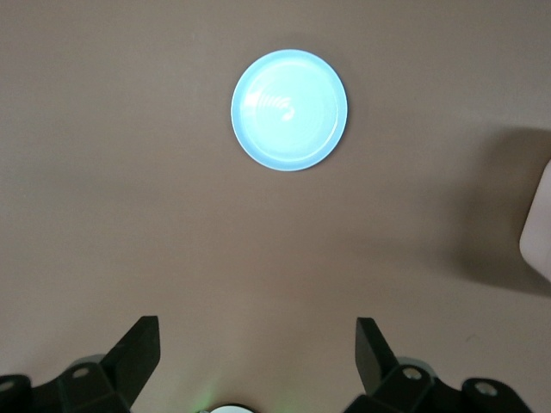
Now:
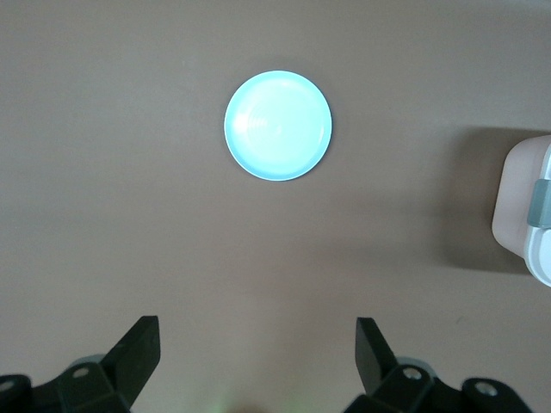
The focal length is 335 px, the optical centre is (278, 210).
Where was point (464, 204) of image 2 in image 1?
[490, 213]
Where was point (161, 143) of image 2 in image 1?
[166, 121]
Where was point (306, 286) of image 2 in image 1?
[306, 284]
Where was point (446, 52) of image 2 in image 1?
[489, 37]
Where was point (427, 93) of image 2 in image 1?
[461, 84]
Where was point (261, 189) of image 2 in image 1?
[266, 178]
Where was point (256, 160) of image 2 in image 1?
[262, 146]
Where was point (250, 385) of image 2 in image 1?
[242, 376]
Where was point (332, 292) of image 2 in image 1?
[333, 293]
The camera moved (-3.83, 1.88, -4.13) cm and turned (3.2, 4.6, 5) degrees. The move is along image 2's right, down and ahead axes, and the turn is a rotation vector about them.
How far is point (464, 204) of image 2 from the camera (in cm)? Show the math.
In image 1: (490, 213)
Lens distortion: small
With the camera's turn undone = (490, 213) rotated by (-3.2, -4.6, -5) degrees = (454, 215)
Disparity in y = 215 - 204 = 11 px
Pixels from centre = 215 - 210 = 5 px
Depth = (focal length * move down - pixels from centre * move ahead) / disparity = (335 * 1.88 - 5 * (-4.13)) / 11 = (629.8 - (-20.65)) / 11 = 650.45 / 11 = 59.1 cm
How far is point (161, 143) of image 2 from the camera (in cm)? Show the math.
In image 1: (166, 121)
Lens distortion: small
With the camera's turn undone = (166, 121) rotated by (-3.2, -4.6, -5) degrees = (130, 150)
Disparity in x = 130 - 161 = -31 px
Pixels from centre = 130 - 278 = -148 px
Depth = (focal length * move right - pixels from centre * move ahead) / disparity = (335 * (-3.83) - (-148) * (-4.13)) / (-31) = (-1283.05 - 611.24) / (-31) = -1894.29 / (-31) = 61.1 cm
